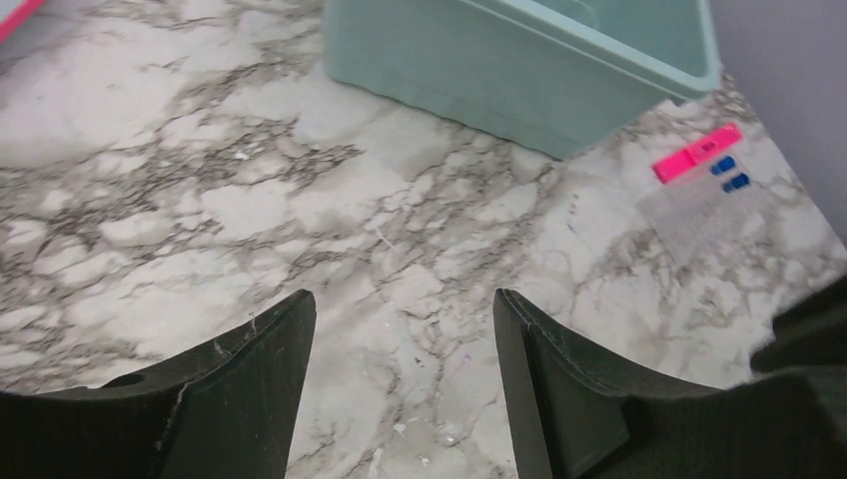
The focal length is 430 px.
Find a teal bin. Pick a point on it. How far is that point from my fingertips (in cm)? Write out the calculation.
Where the fingertips would meet: pixel (406, 299), depth ≈ 14.9 cm
Teal bin: pixel (542, 70), depth ≈ 30.1 cm
Forward = object depth − fingertip depth = 30.1 − 14.9 = 15.2 cm
Right of the fingertips ≈ 8.8 cm
Down from the fingertips ≈ -14.1 cm
Straight-line distance = √(forward² + right² + down²) = √(15.2² + 8.8² + (-14.1)²) = 22.5 cm
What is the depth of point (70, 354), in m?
0.241
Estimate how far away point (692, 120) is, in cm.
52.8
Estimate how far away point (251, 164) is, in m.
0.314
